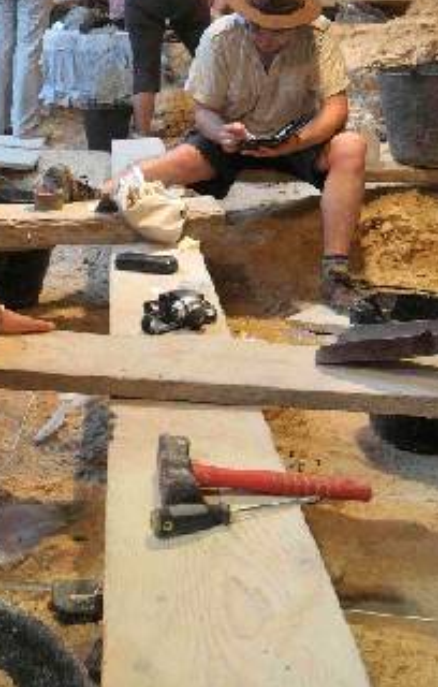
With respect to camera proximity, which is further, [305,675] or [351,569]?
[351,569]

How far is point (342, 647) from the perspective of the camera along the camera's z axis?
59.0 inches

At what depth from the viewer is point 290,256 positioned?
4580 millimetres

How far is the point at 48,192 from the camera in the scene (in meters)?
3.76

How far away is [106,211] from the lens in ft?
12.0

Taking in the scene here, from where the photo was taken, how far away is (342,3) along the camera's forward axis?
25.9ft

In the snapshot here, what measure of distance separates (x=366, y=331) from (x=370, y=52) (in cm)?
402

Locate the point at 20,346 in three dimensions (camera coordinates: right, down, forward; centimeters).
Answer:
(-53, 1, 245)

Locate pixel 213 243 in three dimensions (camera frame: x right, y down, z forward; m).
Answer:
(-0.03, -0.50, 4.63)

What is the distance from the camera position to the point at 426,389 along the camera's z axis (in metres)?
2.32

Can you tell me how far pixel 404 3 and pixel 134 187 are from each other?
5127mm

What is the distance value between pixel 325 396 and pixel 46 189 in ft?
6.33

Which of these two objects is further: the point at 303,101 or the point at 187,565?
the point at 303,101

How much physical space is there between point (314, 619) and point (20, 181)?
3875 mm

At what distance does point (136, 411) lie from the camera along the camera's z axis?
2262mm

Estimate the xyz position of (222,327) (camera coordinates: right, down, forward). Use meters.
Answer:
(0.01, -0.05, 2.76)

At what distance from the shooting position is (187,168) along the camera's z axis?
4.24m

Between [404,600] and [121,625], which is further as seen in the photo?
[404,600]

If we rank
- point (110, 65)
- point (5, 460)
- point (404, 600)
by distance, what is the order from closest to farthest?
point (404, 600) → point (5, 460) → point (110, 65)

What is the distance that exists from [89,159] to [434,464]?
119 inches

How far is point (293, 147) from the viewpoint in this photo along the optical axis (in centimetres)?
425

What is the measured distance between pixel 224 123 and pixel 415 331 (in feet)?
7.40

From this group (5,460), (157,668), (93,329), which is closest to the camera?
(157,668)
